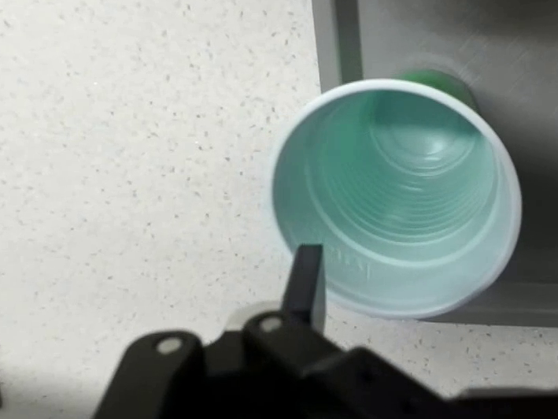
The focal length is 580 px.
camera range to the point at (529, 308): 317 millimetres
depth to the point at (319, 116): 221 millimetres
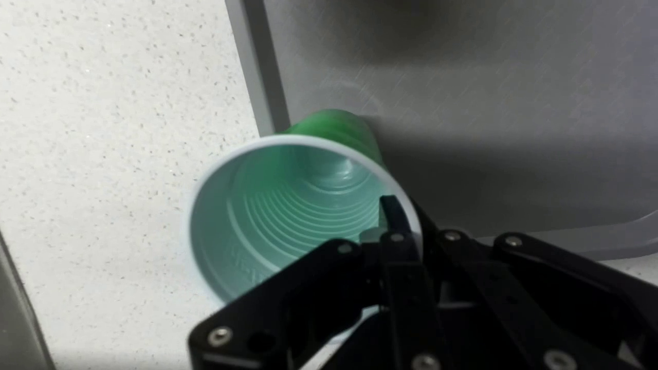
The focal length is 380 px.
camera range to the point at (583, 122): 248 millimetres
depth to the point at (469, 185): 272 millimetres
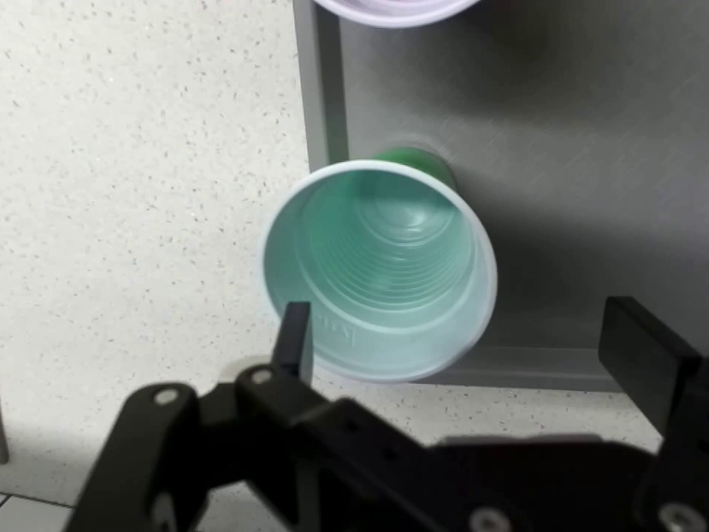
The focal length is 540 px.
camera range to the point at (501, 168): 293 millimetres
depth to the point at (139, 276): 362 millimetres
